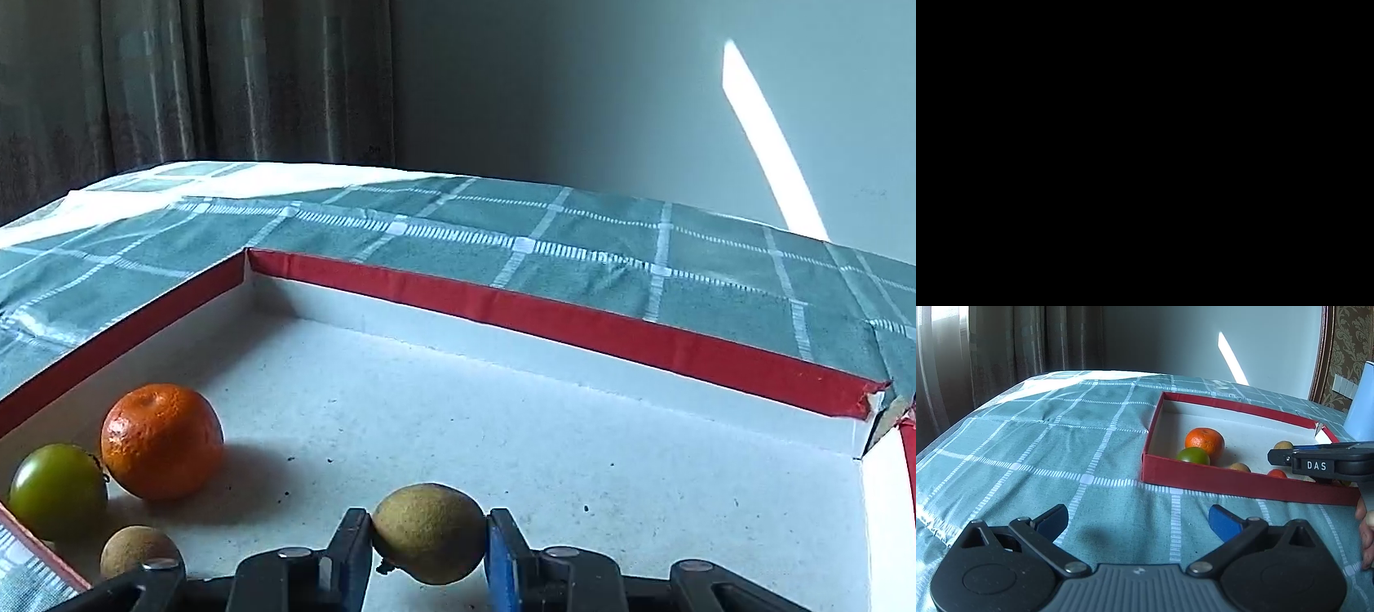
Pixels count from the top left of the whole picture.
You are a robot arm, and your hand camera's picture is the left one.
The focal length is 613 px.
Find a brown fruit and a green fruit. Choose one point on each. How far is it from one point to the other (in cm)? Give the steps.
Brown fruit: at (428, 533), depth ≈ 12.8 cm
Green fruit: at (59, 490), depth ≈ 16.8 cm
Difference in the image plane ≈ 11.8 cm
Depth difference = 16.8 - 12.8 = 4.0 cm
Straight-line distance = sqrt(difference in the image plane^2 + depth difference^2) = sqrt(11.8^2 + 4.0^2) = 12.5 cm
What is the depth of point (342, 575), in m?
0.098
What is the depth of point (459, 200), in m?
0.483
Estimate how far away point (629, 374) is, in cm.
24.2
